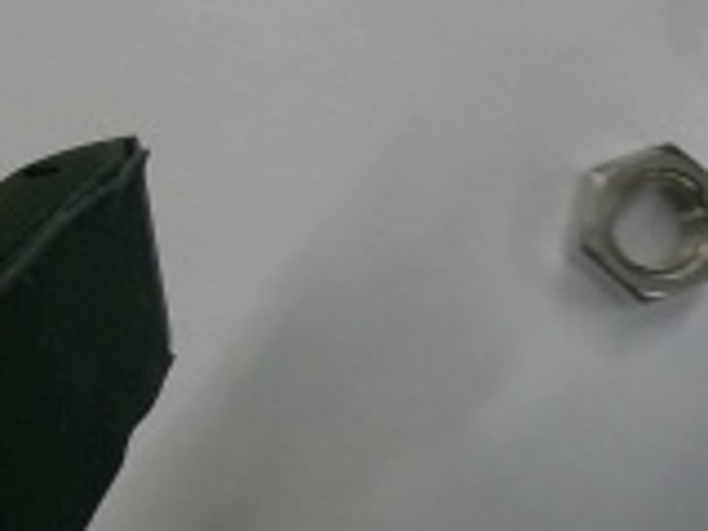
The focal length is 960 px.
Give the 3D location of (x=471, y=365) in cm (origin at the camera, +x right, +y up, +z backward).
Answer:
(1.8, -1.5, -14.3)

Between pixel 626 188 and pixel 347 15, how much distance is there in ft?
0.161

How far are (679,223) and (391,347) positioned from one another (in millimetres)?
48

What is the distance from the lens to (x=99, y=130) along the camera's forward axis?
0.483 feet

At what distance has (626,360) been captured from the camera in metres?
0.142

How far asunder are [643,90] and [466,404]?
0.055 metres

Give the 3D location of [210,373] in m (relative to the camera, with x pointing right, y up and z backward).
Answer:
(-0.021, -0.016, -0.145)

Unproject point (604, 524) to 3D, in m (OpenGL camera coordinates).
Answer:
(0.038, -0.039, -0.141)

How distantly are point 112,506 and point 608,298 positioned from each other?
8.0 cm

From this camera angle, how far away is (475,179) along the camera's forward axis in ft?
0.475

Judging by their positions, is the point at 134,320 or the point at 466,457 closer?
the point at 134,320

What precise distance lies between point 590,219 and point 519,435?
34mm

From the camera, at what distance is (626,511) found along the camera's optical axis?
0.141 meters

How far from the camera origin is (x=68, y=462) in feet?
0.288

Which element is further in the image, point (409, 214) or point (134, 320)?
point (409, 214)

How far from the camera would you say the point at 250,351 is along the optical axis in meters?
0.145

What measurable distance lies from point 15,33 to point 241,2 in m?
0.033

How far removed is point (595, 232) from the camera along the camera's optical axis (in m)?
0.134

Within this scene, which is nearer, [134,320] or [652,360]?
[134,320]

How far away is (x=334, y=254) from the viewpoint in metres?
0.145

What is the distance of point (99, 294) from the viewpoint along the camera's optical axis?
0.307 feet
